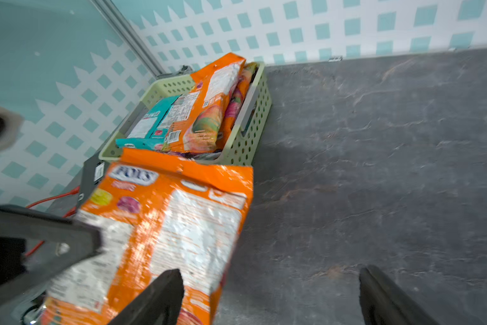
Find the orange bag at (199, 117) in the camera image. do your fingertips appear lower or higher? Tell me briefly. The fingertips are lower in the camera image.
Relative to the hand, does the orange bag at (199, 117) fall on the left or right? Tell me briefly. Left for the orange bag at (199, 117).
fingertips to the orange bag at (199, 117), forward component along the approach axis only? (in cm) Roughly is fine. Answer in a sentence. It's 26 cm.
